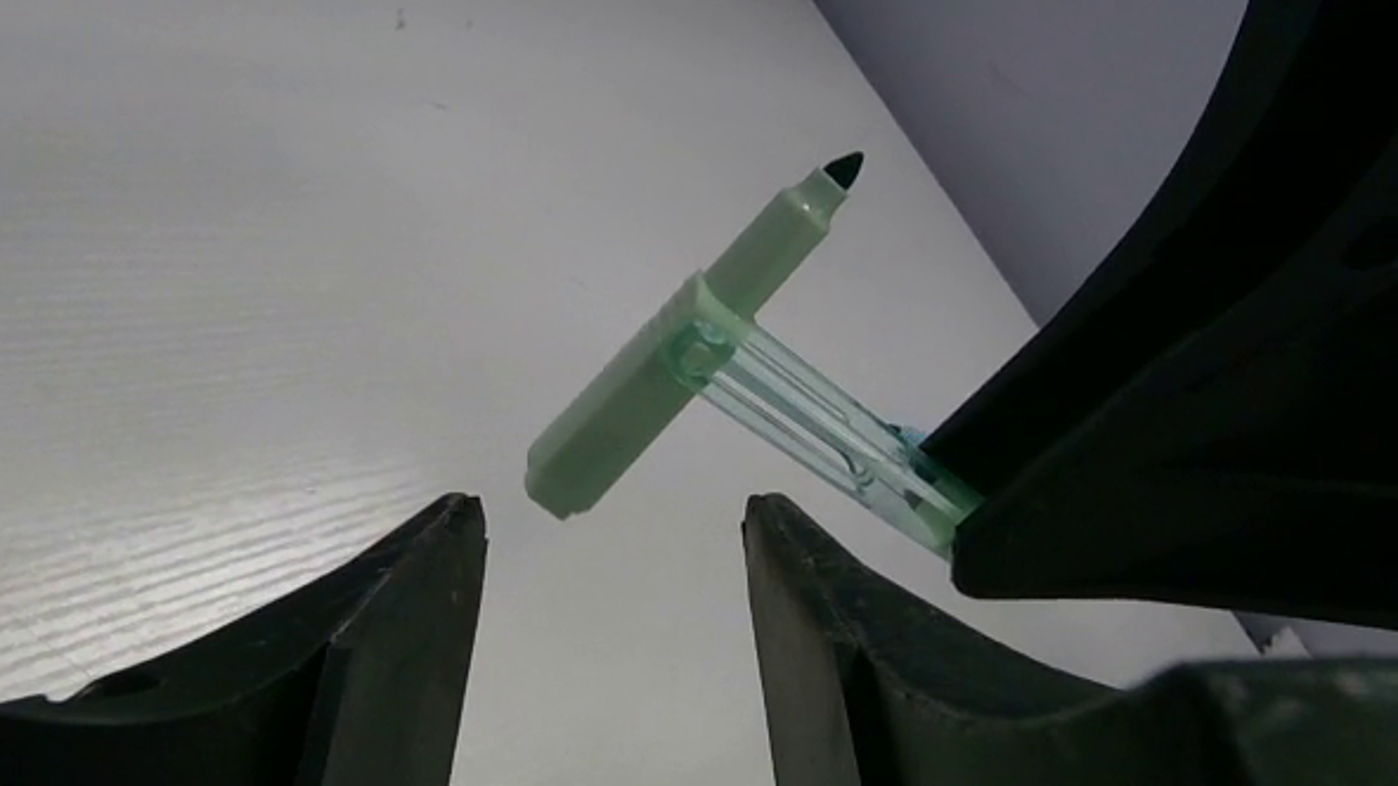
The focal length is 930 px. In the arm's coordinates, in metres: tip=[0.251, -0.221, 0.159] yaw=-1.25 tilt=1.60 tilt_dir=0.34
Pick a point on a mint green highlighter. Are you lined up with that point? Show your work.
Mint green highlighter: pixel (701, 346)
Where the gripper would land if lowered vertically: (312, 781)
Offset right in the picture: about 0.000 m
Offset up in the picture: about 0.015 m
Picture right, in the arm's axes = (cos(yaw), sin(yaw)) = (cos(-1.25), sin(-1.25)) = (0.315, -0.949)
Picture up, in the arm's axes = (-sin(yaw), cos(yaw)) = (0.949, 0.315)
Move = offset right * picture right + offset up * picture up = 0.000 * (0.315, -0.949) + 0.015 * (0.949, 0.315) = (0.014, 0.005) m
Goal = tip + move = (0.251, -0.221) + (0.014, 0.005) = (0.265, -0.216) m
Length of the move = sqrt(0.014^2 + 0.005^2) = 0.015 m
Lined up (within 0.02 m)? 0.015 < 0.02, so yes
